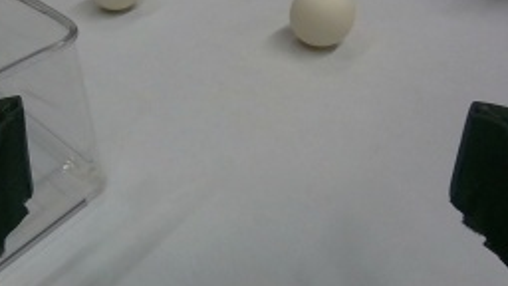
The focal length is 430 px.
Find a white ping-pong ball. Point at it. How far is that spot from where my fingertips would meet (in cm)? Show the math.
Where the fingertips would meet: at (239, 124), depth: about 11.2 cm
White ping-pong ball: at (322, 4), depth: about 25.3 cm
Ahead = object depth - fingertip depth = 25.3 - 11.2 = 14.1 cm
Right of the fingertips: about 6.3 cm
Down from the fingertips: about -6.2 cm
Total distance = sqrt(ahead^2 + right^2 + down^2) = sqrt(14.1^2 + 6.3^2 + (-6.2)^2) = 16.6 cm
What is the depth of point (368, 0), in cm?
32.5
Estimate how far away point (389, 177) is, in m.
0.193
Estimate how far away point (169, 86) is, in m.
0.249
